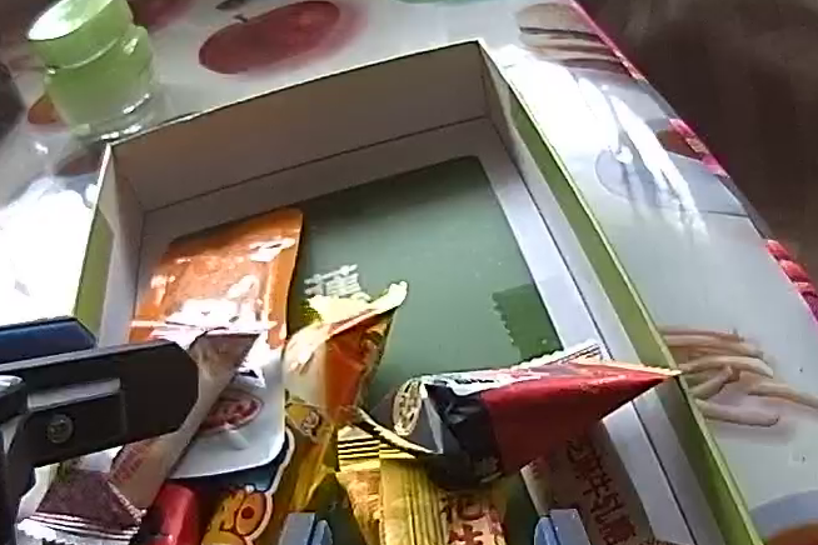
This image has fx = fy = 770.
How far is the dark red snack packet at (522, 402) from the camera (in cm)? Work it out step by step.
True size: about 1.9 cm
Edge pixels: (517, 365), (532, 462)
Size in the image = sqrt((532 - 517)^2 + (462 - 365)^2) = 98 px
Depth = focal length * true size / size in the image = 770 * 1.9 / 98 = 14.9 cm
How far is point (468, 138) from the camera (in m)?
0.28
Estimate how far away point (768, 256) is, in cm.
22.3
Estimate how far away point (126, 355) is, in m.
0.14
